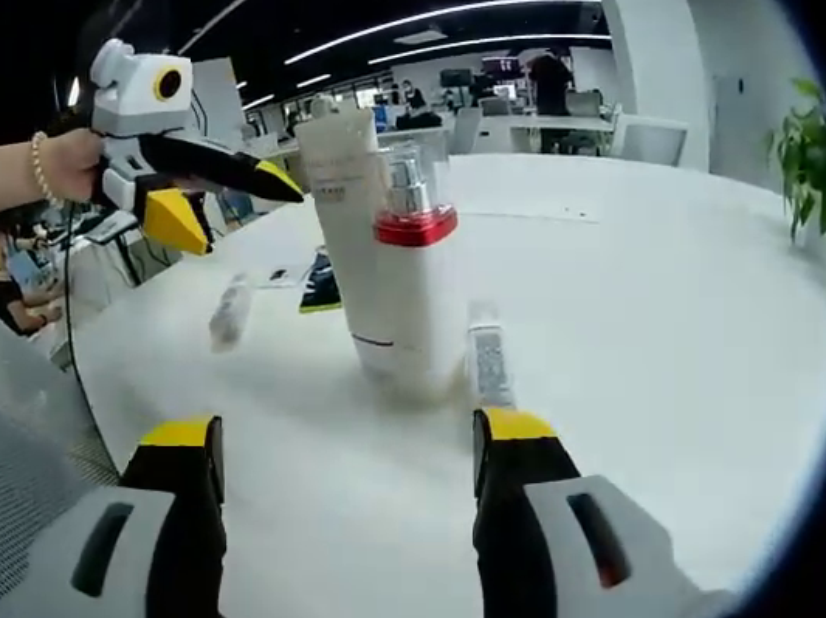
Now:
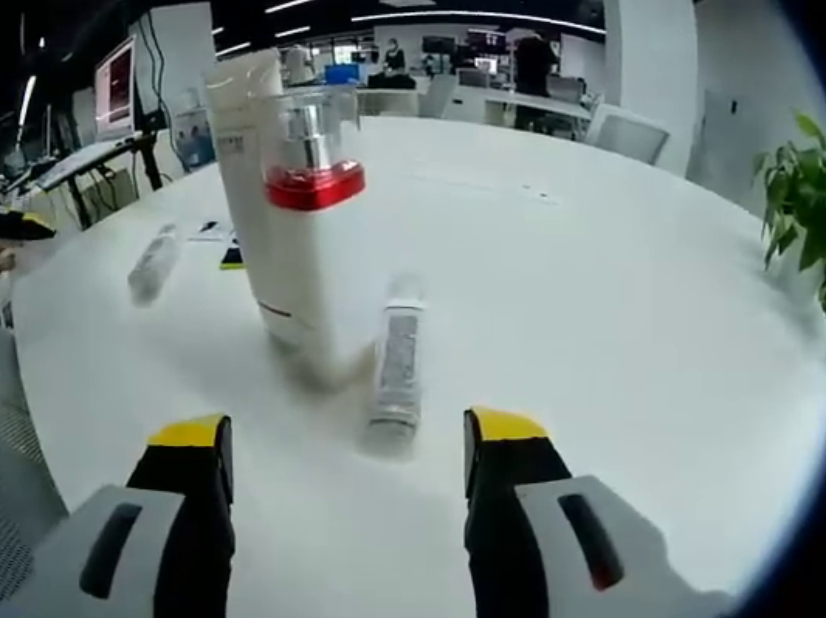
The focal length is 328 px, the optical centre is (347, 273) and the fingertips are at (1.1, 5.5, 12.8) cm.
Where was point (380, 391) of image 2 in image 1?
[479, 398]
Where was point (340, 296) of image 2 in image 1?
[441, 320]
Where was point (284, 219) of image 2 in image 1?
[393, 256]
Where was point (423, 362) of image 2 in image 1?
[507, 374]
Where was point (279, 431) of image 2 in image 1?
[383, 450]
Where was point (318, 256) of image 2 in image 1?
[423, 287]
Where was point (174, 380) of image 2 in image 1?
[265, 414]
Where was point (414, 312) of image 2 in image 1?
[494, 330]
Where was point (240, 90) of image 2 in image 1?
[338, 145]
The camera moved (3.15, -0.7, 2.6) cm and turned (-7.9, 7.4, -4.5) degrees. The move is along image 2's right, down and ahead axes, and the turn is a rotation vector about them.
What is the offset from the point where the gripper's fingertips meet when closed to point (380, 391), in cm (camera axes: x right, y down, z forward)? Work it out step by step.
Same point in image 1: (479, 398)
Lens distortion: too large to triangulate
Estimated depth: about 15.9 cm
Right of the camera: about 1.7 cm
Down from the camera: about 6.0 cm
From the fingertips = (right, down, depth) - fingertips = (1.7, 6.0, 15.9) - (1.1, 5.5, 12.8) = (0.6, 0.5, 3.1) cm
If I closed now, would that point be between the fingertips? no
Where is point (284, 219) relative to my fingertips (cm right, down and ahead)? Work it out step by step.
Same point in image 1: (393, 256)
Lens distortion: small
Corrected for the turn = (393, 256) rotated by (7.9, -7.4, 4.5) degrees = (354, 212)
Parallax in x = 354 - 284 = 70 px
Pixels from centre = 354 - 347 = 7 px
Depth = (focal length * move right - pixels from centre * move ahead) / parallax = (328 * 3.15 - 7 * 2.6) / 70 = (1033.2 - 18.2) / 70 = 1015 / 70 = 14.5 cm
Right of the camera = (x - centre x) * depth / focal length = (284 - 347) * 14.5 / 328 = -2.8 cm
Down from the camera = (y - centre y) * depth / focal length = (219 - 273) * 14.5 / 328 = -2.4 cm
From the fingertips = (right, down, depth) - fingertips = (-2.8, -2.4, 14.5) - (1.1, 5.5, 12.8) = (-3.9, -7.9, 1.7) cm
If I closed now, would that point be between the fingertips? no
